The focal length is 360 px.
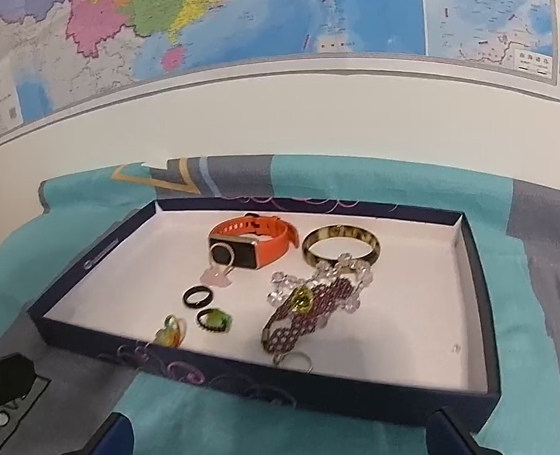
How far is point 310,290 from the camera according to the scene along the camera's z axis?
0.23 metres

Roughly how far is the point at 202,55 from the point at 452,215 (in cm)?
31.3

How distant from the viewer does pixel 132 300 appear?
0.26 meters

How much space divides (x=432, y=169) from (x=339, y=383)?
10.64 inches

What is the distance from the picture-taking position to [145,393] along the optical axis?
0.18 m

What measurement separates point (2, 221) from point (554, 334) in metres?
1.01

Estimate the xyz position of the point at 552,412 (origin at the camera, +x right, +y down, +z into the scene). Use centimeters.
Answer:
(14.8, 8.7, 13.4)

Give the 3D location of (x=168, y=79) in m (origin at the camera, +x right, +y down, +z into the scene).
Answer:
(-0.133, -0.189, 0.409)

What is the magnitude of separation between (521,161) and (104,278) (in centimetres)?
41.0

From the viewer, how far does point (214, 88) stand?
1.306 ft

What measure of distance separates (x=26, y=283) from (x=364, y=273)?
0.34 meters

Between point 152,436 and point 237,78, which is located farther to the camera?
point 237,78

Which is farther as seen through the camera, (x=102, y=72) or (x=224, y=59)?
(x=102, y=72)

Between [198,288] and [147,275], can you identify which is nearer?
[198,288]

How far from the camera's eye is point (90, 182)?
497 mm

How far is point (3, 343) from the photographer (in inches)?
9.07

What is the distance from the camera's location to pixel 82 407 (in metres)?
0.17

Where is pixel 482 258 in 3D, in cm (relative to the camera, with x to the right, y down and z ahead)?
(16.5, 1.7, 26.2)

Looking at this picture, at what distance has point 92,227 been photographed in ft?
1.38

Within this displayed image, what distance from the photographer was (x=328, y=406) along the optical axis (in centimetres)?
15.3

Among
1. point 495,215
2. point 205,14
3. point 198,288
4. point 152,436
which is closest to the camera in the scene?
point 152,436

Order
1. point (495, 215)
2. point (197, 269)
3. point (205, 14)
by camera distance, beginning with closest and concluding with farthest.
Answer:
1. point (197, 269)
2. point (495, 215)
3. point (205, 14)

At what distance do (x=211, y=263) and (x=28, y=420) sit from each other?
18.3 centimetres
